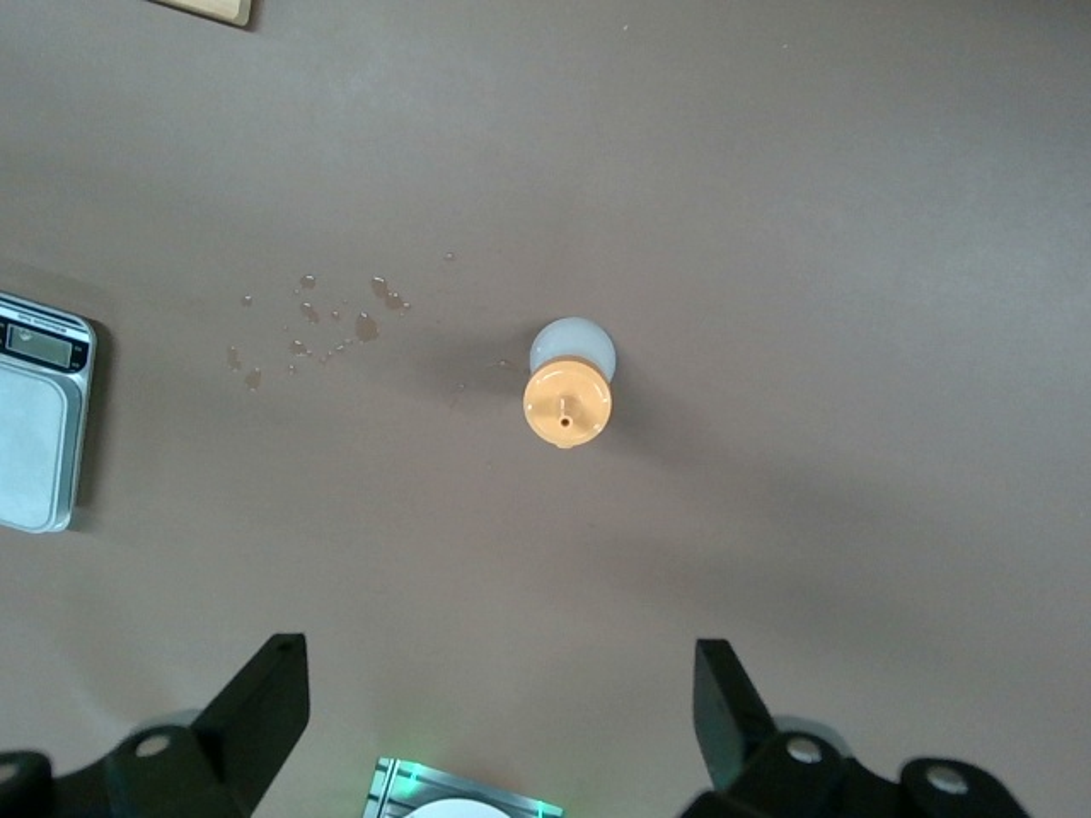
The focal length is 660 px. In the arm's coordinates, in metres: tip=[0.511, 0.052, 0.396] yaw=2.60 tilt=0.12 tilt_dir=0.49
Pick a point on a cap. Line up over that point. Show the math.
Cap: pixel (565, 408)
Spot straight below the gripper: (552, 425)
Error right in the image ~ 0.007 m
Error up in the image ~ 0.010 m
Image right, in the arm's axes = (cos(yaw), sin(yaw)) = (cos(2.60), sin(2.60)) = (-0.857, 0.516)
Image up, in the arm's axes = (-sin(yaw), cos(yaw)) = (-0.516, -0.857)
Move = error right * image right + error up * image up = 0.007 * (-0.857, 0.516) + 0.010 * (-0.516, -0.857) = (-0.011, -0.005) m
Target = tip + move = (0.511, 0.052) + (-0.011, -0.005) = (0.500, 0.047) m
Length of the move = sqrt((-0.011)**2 + (-0.005)**2) = 0.012 m
Lined up already (within 0.02 m)? 0.012 < 0.02, so yes
